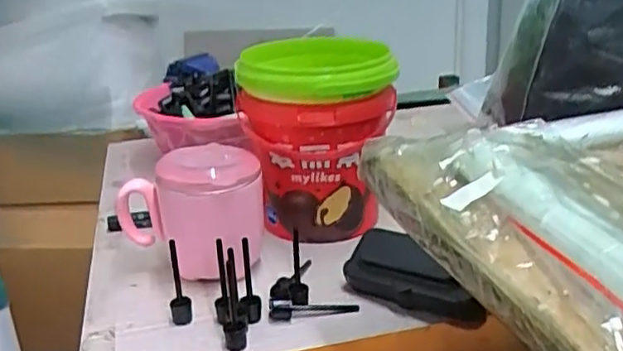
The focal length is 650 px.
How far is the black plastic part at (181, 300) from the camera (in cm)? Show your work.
Edges: (173, 239), (180, 325)
Real span ≈ 6.0 cm
Apparent span = √((180 - 173)² + (325 - 239)²) = 86 px
Depth = focal length · real span / apparent span = 650 · 6.0 / 86 = 45.3 cm
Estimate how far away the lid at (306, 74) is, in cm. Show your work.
Edges: (234, 70), (399, 70)
Real span ≈ 13.9 cm
Apparent span = 399 - 234 = 165 px
Depth = focal length · real span / apparent span = 650 · 13.9 / 165 = 54.8 cm
